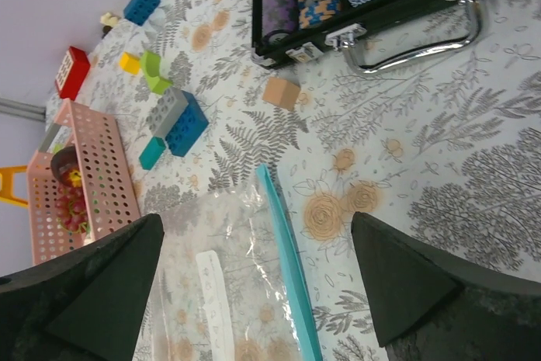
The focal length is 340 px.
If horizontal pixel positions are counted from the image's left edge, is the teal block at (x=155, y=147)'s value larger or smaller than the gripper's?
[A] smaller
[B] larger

A

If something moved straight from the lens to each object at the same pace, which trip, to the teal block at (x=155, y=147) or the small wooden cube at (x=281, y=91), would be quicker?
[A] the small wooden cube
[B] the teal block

A

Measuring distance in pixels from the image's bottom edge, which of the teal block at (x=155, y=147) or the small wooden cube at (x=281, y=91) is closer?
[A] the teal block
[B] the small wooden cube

A

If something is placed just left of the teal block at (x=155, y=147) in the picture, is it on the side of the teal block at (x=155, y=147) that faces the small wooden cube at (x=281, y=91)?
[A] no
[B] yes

A

